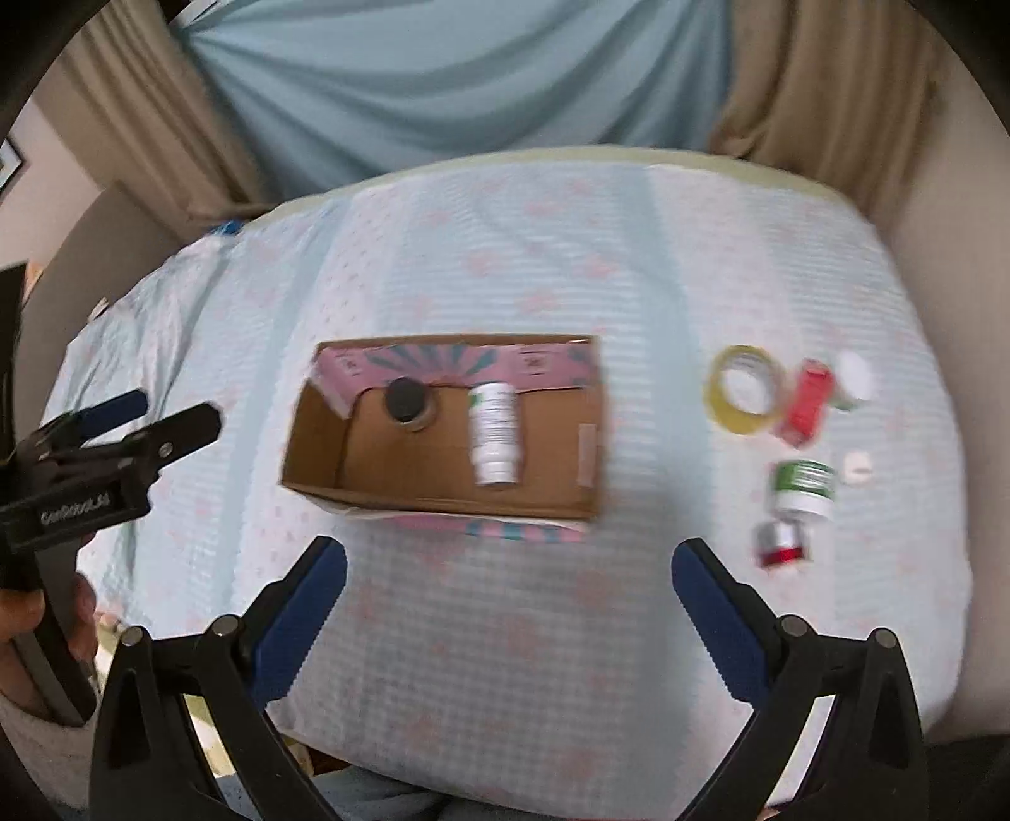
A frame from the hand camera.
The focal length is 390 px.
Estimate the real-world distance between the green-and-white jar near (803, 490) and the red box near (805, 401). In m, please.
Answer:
0.107 metres
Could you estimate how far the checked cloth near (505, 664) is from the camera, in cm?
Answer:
34.0 centimetres
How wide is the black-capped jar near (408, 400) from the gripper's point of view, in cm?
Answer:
6.5 centimetres
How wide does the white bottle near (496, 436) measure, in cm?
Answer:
5.0 centimetres
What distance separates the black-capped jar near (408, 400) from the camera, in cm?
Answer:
42.4 centimetres
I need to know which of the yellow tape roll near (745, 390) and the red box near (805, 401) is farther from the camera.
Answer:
the yellow tape roll
